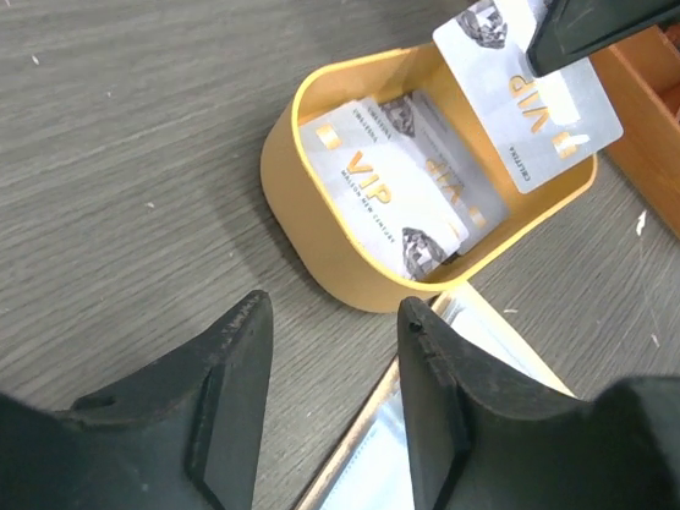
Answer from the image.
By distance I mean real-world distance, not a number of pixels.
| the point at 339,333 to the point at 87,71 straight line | 145 mm |
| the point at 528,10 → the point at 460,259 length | 114 mm |
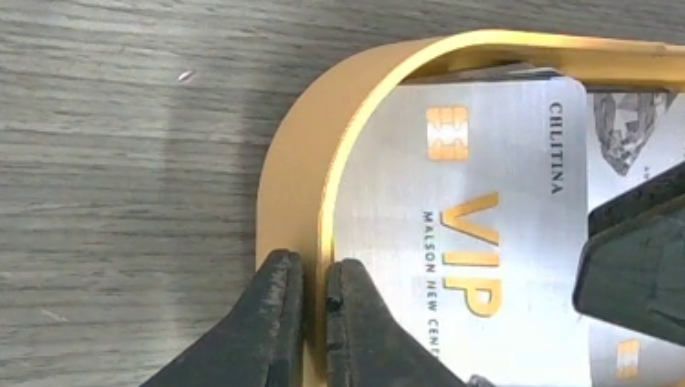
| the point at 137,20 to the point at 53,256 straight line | 51 mm |
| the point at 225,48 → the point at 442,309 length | 76 mm |
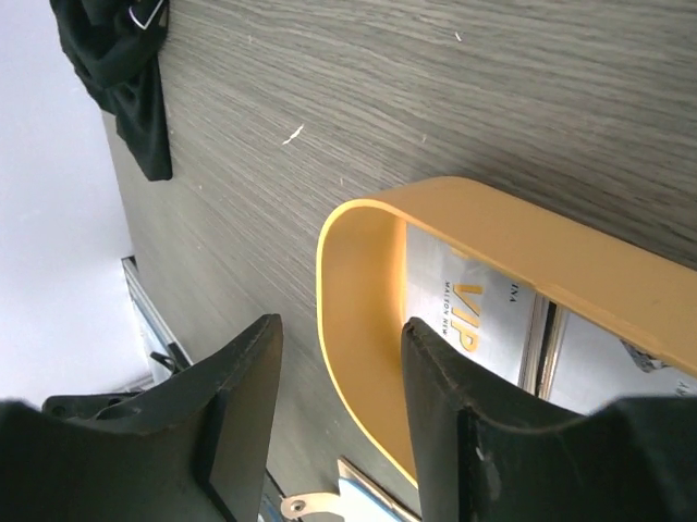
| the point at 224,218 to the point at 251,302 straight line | 67 mm |
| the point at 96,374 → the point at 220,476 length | 896 mm |
